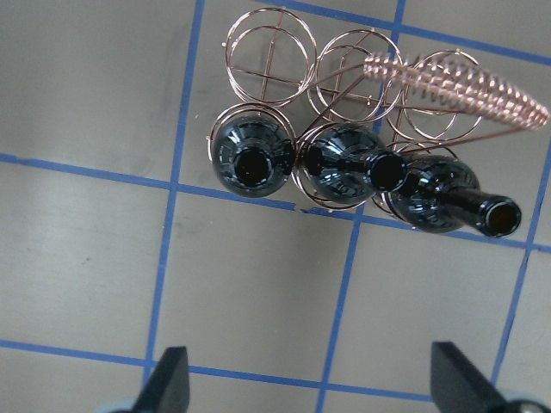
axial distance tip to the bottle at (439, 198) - 170 mm
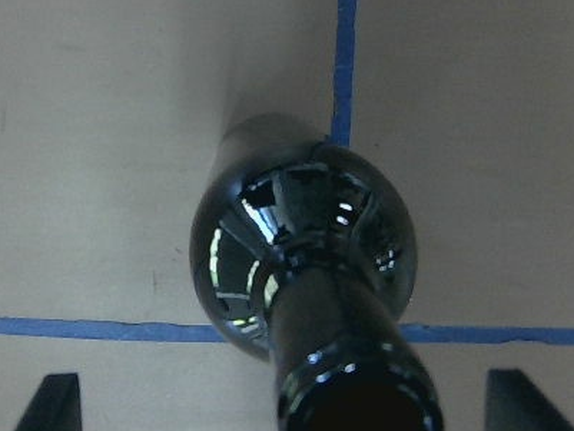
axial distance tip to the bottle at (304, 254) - 16 mm
